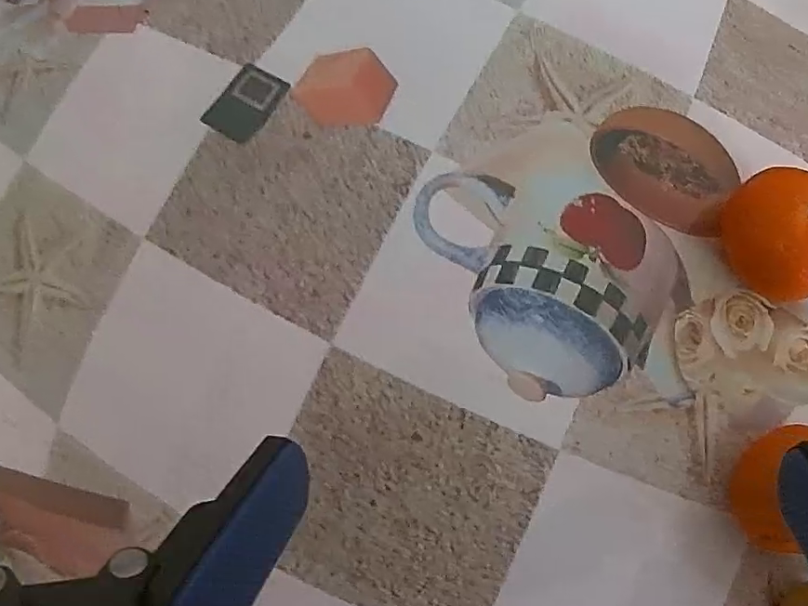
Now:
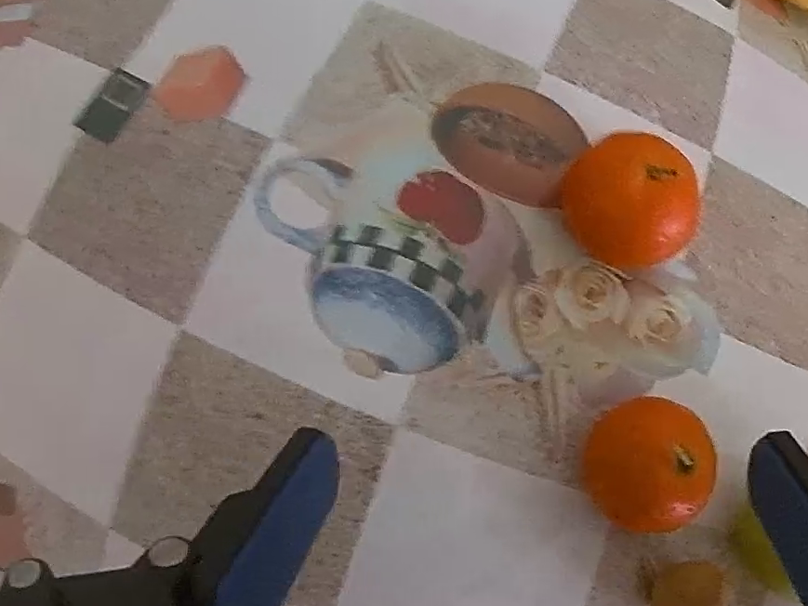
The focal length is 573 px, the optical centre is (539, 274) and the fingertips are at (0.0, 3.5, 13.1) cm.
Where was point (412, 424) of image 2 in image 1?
[574, 447]
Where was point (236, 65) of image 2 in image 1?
[384, 70]
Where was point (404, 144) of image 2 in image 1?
[565, 165]
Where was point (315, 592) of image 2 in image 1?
out of view
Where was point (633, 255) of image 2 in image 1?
[791, 289]
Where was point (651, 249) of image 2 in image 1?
[807, 285]
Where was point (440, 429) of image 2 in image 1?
[600, 453]
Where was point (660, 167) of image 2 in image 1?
out of view
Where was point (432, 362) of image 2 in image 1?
[596, 386]
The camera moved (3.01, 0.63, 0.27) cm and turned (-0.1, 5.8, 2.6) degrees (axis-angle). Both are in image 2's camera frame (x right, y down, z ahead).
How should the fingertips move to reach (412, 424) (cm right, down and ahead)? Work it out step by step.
In image 1: (574, 447)
Lens distortion: small
Corrected for the turn = (574, 447) rotated by (0.1, -5.8, -2.6) degrees = (524, 445)
Disparity in x = 524 - 412 = 112 px
Pixels from centre = 524 - 539 = -15 px
Depth = (focal length * move right - pixels from centre * move ahead) / disparity = (573 * 3.01 - (-15) * 0.27) / 112 = (1724.73 - (-4.05)) / 112 = 1728.78 / 112 = 15.4 cm
Right of the camera ≈ -3.6 cm
Down from the camera ≈ 4.2 cm
Offset = (right, down, depth) - fingertips = (-3.6, 4.2, 15.4) - (0.0, 3.5, 13.1) = (-3.6, 0.7, 2.3) cm
Between the fingers? no
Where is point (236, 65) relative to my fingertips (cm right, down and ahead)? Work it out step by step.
In image 1: (384, 70)
Lens distortion: too large to triangulate
Depth by eye ≈ 15.6 cm
Right of the camera ≈ -9.7 cm
Down from the camera ≈ -6.7 cm
Offset = (right, down, depth) - fingertips = (-9.7, -6.7, 15.6) - (0.0, 3.5, 13.1) = (-9.7, -10.2, 2.5) cm
Between the fingers? no
